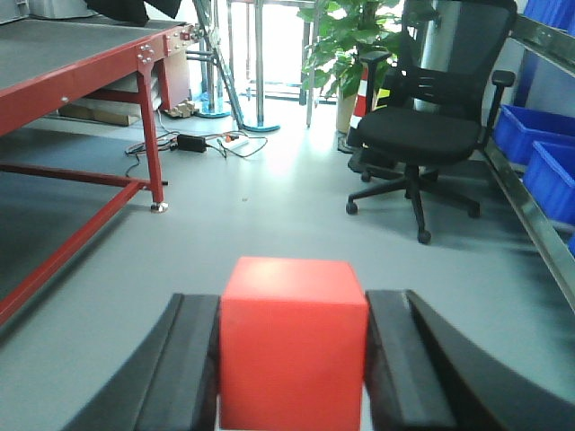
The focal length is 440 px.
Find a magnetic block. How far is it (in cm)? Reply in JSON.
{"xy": [294, 316], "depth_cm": 9.0}
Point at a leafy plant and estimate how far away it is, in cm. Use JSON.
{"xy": [356, 27], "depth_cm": 259.2}
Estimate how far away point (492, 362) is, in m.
0.079
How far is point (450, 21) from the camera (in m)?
2.135
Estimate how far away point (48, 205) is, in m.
2.123
